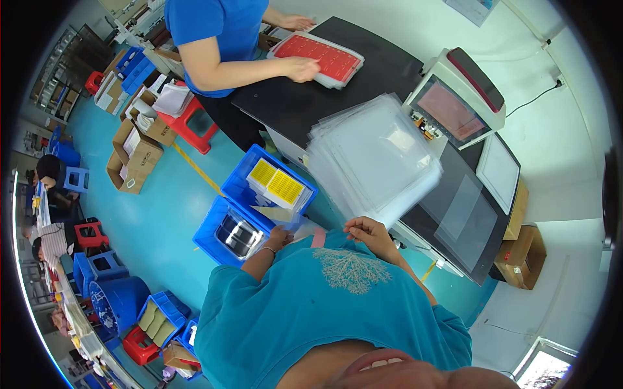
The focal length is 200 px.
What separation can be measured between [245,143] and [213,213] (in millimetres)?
480

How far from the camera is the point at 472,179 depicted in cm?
62.7

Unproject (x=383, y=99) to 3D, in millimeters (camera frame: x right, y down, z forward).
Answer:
(222, -309, 547)

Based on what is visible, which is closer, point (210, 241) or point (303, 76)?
point (303, 76)

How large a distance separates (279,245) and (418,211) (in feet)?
1.552

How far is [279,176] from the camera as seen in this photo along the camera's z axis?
47.30 inches

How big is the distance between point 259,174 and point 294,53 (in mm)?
837

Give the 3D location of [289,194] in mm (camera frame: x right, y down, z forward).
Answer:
(-135, -17, 1196)

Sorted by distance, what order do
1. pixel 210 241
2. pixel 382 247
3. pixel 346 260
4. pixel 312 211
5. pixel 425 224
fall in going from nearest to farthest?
pixel 346 260, pixel 382 247, pixel 425 224, pixel 210 241, pixel 312 211

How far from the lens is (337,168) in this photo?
520 millimetres

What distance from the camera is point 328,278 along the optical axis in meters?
0.286

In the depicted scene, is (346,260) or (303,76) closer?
(346,260)

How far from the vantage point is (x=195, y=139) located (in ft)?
4.080

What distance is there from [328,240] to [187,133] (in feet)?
4.094

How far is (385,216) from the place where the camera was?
0.528 metres

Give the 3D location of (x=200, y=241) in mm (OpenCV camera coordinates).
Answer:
(-719, 278, 1115)

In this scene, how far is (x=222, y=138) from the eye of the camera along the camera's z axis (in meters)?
1.439

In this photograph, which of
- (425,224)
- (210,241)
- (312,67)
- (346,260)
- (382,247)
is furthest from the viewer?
(210,241)

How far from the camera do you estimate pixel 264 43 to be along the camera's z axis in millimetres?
1382

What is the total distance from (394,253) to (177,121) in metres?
1.339

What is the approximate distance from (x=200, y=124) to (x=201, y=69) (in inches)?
52.09

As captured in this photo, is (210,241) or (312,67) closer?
(312,67)

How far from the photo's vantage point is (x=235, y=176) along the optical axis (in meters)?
1.191
